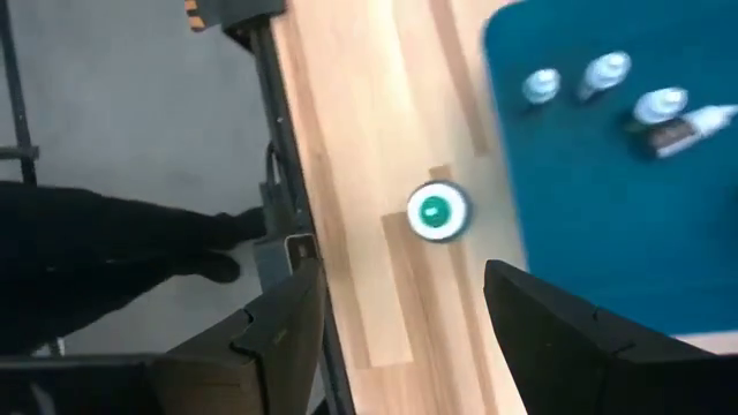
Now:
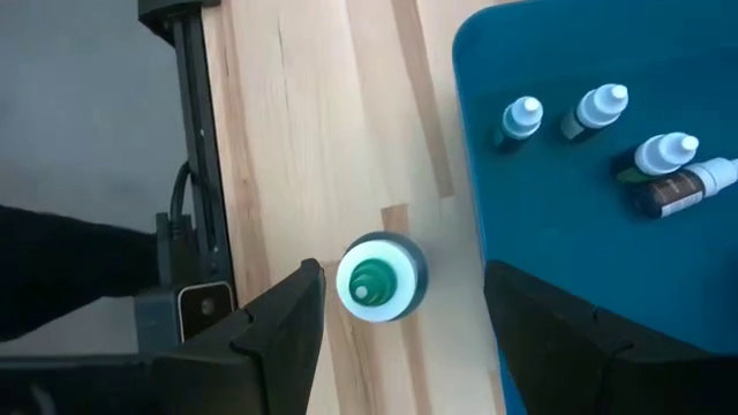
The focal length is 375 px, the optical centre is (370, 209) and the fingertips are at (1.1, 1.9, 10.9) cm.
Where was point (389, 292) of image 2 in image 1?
[446, 218]
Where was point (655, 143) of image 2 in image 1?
[647, 98]
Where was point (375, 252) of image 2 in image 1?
[436, 191]
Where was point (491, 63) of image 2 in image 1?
[513, 45]
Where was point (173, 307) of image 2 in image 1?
[282, 249]
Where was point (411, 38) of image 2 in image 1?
[446, 27]
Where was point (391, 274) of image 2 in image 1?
[447, 208]
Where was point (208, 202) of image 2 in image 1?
[289, 174]
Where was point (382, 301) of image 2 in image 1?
[441, 223]
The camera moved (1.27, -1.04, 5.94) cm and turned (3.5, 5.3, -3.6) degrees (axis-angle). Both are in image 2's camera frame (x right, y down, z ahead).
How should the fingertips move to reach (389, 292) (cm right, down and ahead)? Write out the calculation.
In image 1: (446, 218)
Lens distortion: small
Without the rotation = (446, 218) rotated by (-3.5, -5.3, 3.6) degrees = (409, 244)
Parallax in y = 244 − 292 = -48 px
Pixels from centre = 244 − 209 = 35 px
Depth = (focal length × move down − pixels from centre × move ahead) / parallax = (375 × (-1.04) − 35 × 5.94) / (-48) = (-390 − 207.9) / (-48) = -597.9 / (-48) = 12.5 cm
Right of the camera = (x − centre x) × depth / focal length = (389 − 370) × 12.5 / 375 = 0.6 cm
Down from the camera = (y − centre y) × depth / focal length = (292 − 209) × 12.5 / 375 = 2.8 cm
From the fingertips = (right, down, depth) − fingertips = (0.6, 2.8, 12.5) − (1.1, 1.9, 10.9) = (-0.5, 0.9, 1.6) cm
Would the fingertips close on that exact spot? maybe
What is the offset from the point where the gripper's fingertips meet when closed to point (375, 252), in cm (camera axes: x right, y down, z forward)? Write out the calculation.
In image 1: (436, 191)
Lens distortion: small
Without the rotation = (436, 191) rotated by (-3.5, -5.3, 3.6) degrees = (401, 217)
Parallax in y = 217 − 252 = -35 px
Pixels from centre = 217 − 209 = 8 px
Depth = (focal length × move down − pixels from centre × move ahead) / parallax = (375 × (-1.04) − 8 × 5.94) / (-35) = (-390 − 47.52) / (-35) = -437.52 / (-35) = 12.5 cm
Right of the camera = (x − centre x) × depth / focal length = (375 − 370) × 12.5 / 375 = 0.2 cm
Down from the camera = (y − centre y) × depth / focal length = (252 − 209) × 12.5 / 375 = 1.4 cm
From the fingertips = (right, down, depth) − fingertips = (0.2, 1.4, 12.5) − (1.1, 1.9, 10.9) = (-0.9, -0.5, 1.6) cm
Would the fingertips close on that exact spot? no
